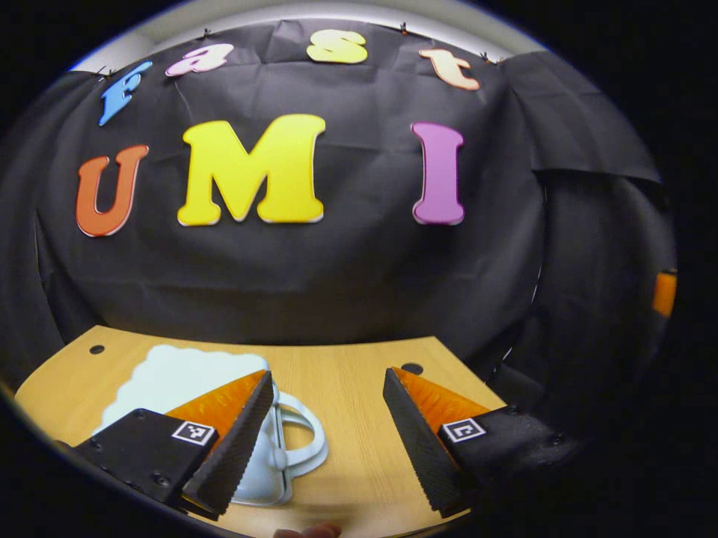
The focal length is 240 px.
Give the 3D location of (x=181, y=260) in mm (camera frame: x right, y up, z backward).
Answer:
(-397, 24, -424)

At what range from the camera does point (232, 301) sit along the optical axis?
477 mm

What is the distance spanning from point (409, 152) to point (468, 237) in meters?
0.285

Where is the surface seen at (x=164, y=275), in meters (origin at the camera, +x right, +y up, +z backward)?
(-0.455, -0.016, -0.419)

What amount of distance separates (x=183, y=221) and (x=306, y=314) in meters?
0.375

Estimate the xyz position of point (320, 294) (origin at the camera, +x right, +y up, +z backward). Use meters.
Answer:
(-0.086, -0.064, -0.523)

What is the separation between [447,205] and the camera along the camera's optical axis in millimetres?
539

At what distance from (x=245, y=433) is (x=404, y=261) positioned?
0.518 meters

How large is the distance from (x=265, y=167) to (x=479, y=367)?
95.0 cm

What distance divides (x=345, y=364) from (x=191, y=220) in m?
0.503

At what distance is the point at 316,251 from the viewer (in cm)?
49.7

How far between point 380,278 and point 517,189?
557mm

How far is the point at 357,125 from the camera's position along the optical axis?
17.89 inches

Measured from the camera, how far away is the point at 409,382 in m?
0.117

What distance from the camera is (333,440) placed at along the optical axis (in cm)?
27.9

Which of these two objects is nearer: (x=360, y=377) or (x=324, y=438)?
(x=324, y=438)

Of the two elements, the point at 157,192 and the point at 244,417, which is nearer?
the point at 244,417

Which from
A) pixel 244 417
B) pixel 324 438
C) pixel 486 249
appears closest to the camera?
pixel 244 417

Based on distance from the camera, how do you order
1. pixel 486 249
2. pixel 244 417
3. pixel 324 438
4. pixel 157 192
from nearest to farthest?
pixel 244 417 < pixel 324 438 < pixel 157 192 < pixel 486 249

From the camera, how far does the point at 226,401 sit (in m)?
0.084

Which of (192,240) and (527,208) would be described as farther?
(527,208)

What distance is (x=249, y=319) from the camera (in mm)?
499

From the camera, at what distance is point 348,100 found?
43.2 cm
